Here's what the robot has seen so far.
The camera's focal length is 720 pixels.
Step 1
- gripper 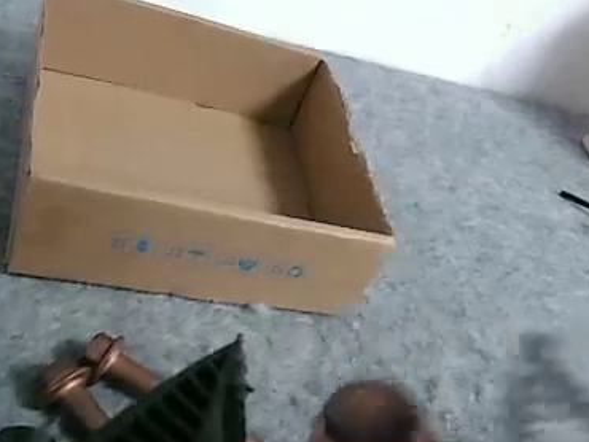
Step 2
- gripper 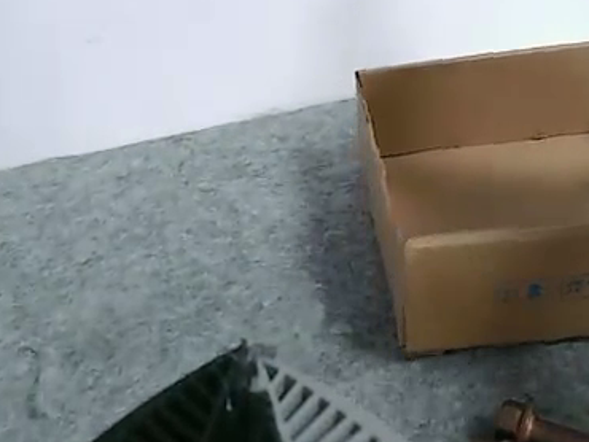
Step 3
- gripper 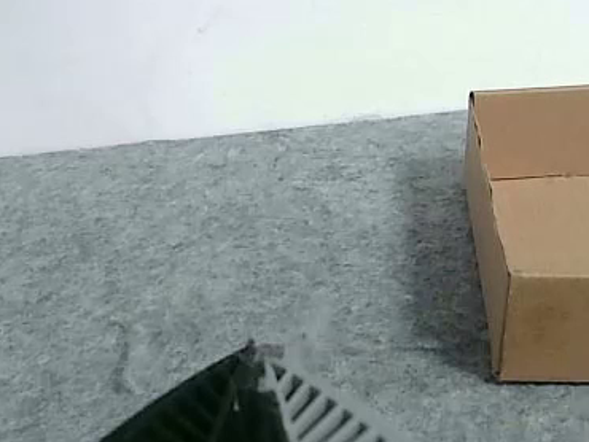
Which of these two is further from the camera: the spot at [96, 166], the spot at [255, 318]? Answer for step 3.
the spot at [96, 166]
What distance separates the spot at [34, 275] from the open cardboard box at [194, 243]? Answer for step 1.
about 2.5 in
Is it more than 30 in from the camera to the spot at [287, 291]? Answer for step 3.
no
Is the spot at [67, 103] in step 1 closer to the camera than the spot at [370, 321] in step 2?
no
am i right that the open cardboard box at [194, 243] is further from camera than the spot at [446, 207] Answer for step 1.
no
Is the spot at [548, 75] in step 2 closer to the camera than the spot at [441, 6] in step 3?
yes
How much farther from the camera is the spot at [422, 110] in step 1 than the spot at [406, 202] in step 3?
6.1 in
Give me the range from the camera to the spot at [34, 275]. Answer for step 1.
about 11.0 in
